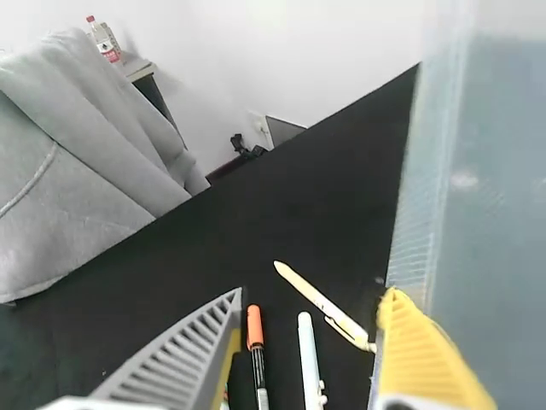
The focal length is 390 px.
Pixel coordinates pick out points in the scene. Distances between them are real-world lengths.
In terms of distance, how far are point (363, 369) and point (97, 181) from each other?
0.383 meters

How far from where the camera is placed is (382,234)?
1.254 ft

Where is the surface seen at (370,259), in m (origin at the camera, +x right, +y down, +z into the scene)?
(0.100, 0.055, 0.364)

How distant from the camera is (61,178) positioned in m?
0.478

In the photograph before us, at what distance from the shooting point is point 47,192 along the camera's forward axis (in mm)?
474

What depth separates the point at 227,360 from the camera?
86 mm

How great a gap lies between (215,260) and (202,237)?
1.85 inches

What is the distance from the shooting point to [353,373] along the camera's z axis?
28.9 centimetres

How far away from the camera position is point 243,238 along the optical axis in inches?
17.24

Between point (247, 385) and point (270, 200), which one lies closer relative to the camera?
point (247, 385)

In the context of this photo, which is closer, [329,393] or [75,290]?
[329,393]

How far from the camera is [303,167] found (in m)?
0.509

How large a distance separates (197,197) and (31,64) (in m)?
0.251

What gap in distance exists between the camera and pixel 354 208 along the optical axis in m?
0.423

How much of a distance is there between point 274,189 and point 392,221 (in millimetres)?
158

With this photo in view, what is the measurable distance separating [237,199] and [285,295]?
17.4 cm

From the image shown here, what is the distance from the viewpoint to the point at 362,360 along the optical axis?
0.294m

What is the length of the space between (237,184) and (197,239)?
102 mm

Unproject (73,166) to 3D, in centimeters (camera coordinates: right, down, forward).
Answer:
(-23.6, -4.2, 48.3)

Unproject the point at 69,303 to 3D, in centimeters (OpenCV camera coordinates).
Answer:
(-22.0, 11.6, 44.1)

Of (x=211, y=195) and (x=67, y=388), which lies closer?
(x=67, y=388)
